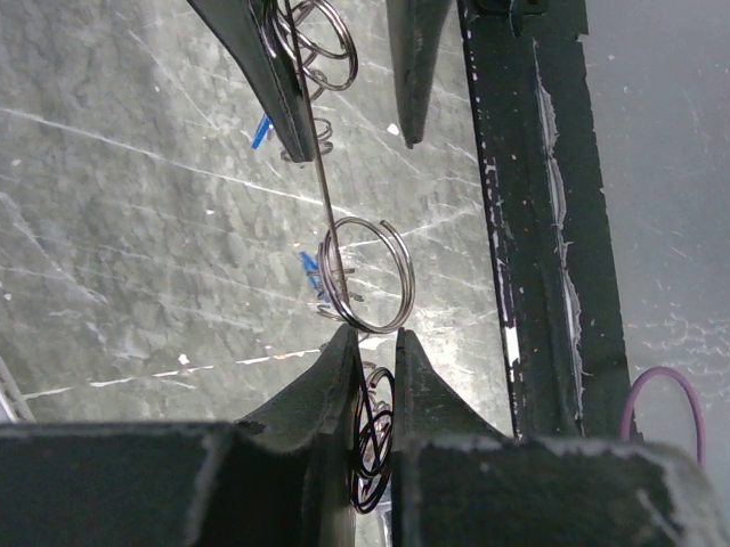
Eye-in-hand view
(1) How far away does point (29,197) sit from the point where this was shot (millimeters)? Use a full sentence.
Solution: Looking through the camera, point (29,197) is about 361 mm away.
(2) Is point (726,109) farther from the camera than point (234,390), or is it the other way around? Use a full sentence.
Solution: Depth comparison of point (726,109) and point (234,390): the farther is point (726,109).
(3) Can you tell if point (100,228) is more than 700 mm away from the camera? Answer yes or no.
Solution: no
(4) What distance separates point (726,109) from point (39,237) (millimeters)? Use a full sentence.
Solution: Point (726,109) and point (39,237) sit about 627 mm from each other.
